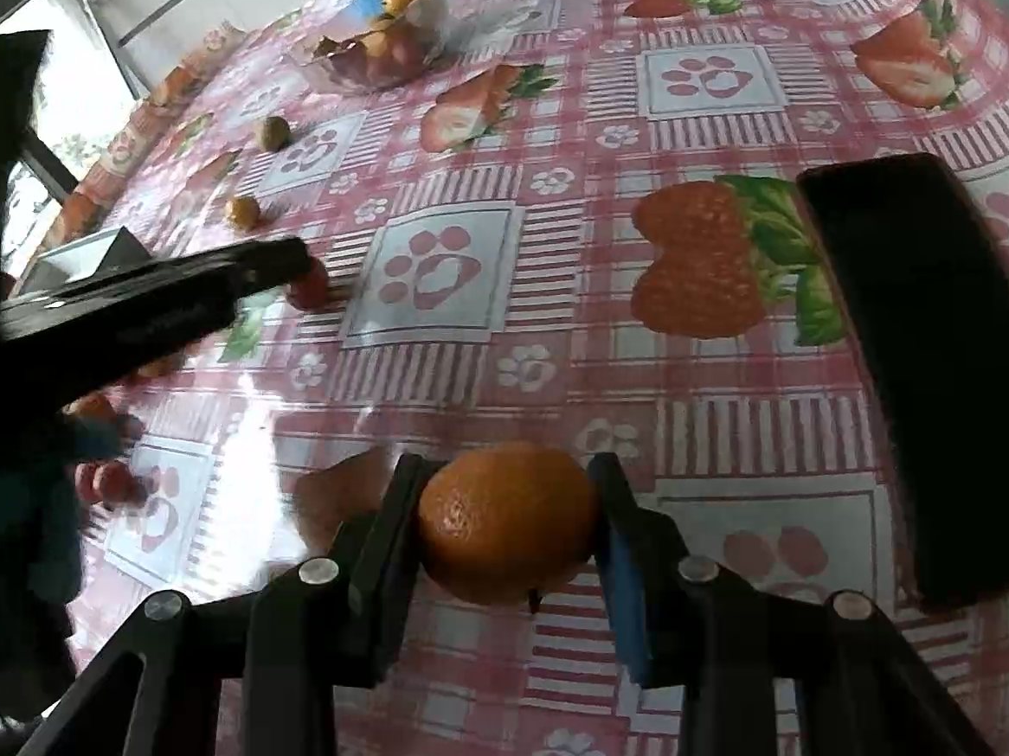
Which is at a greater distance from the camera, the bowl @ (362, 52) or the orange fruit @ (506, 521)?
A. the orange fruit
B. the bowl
B
